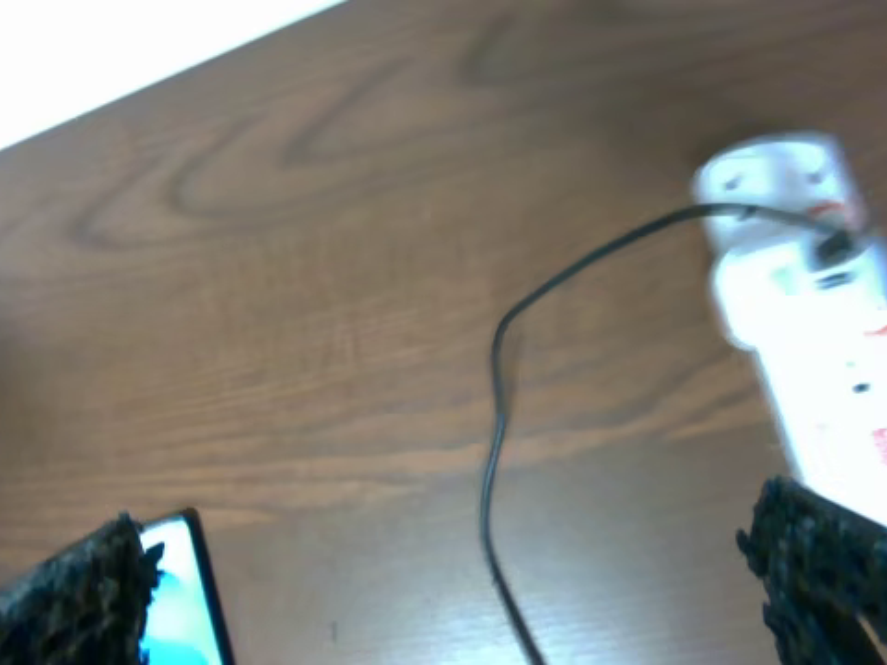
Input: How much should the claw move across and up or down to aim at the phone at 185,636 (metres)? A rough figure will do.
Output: Left 0.16 metres, then down 0.28 metres
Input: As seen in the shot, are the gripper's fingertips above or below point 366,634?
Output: Above
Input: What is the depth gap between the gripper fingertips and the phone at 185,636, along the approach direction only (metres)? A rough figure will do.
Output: ~0.20 metres
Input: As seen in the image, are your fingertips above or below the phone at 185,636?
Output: Above
